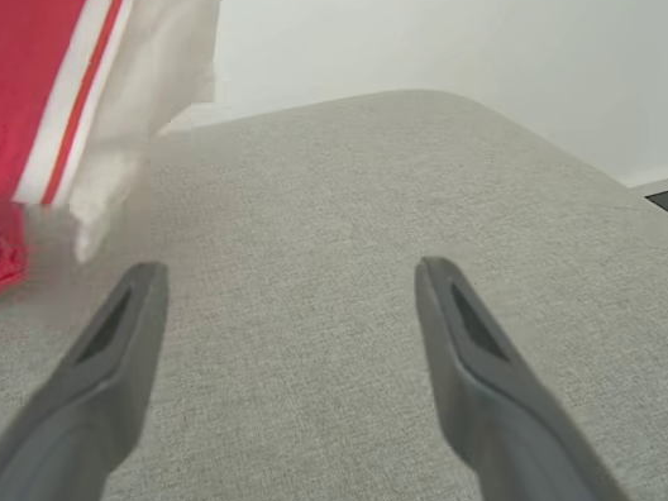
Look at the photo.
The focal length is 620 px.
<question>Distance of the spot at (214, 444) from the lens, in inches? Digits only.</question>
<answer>9.5</answer>
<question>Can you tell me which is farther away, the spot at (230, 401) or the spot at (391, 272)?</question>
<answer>spot at (391, 272)</answer>
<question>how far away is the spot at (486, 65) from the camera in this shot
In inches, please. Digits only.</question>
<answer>30.0</answer>
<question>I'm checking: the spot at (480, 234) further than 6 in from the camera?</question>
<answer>Yep</answer>
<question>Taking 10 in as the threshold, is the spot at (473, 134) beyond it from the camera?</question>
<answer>Yep</answer>
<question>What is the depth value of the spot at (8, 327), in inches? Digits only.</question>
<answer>11.6</answer>
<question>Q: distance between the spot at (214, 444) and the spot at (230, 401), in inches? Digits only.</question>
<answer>0.8</answer>
